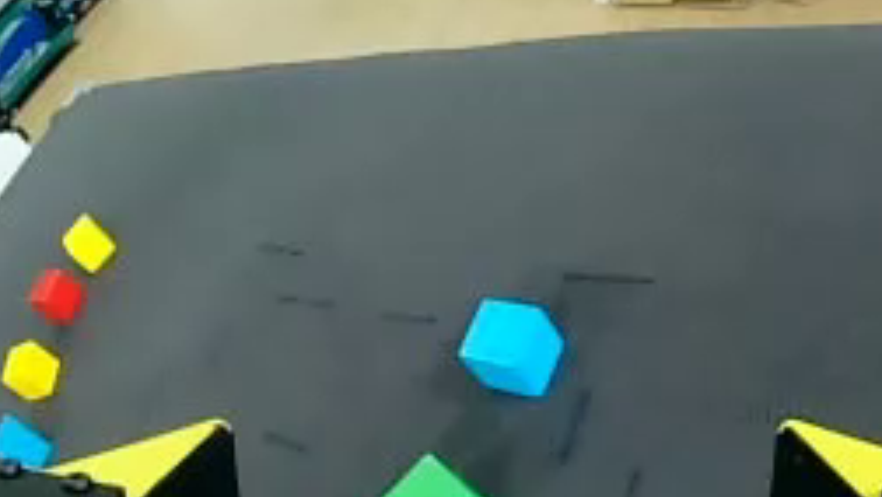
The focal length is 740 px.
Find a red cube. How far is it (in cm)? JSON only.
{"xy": [61, 295], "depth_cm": 48.6}
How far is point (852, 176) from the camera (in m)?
0.329
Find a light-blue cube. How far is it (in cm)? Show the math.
Location: (512, 348)
Edges: (470, 331), (555, 363)
Apparent size = sqrt((555 - 470)^2 + (363 - 331)^2) = 91 px
Actual size: about 3.9 cm
Distance from the camera = focal length * actual size / apparent size = 740 * 3.9 / 91 = 31.7 cm
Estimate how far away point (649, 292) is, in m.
0.330
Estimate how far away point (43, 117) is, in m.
3.022
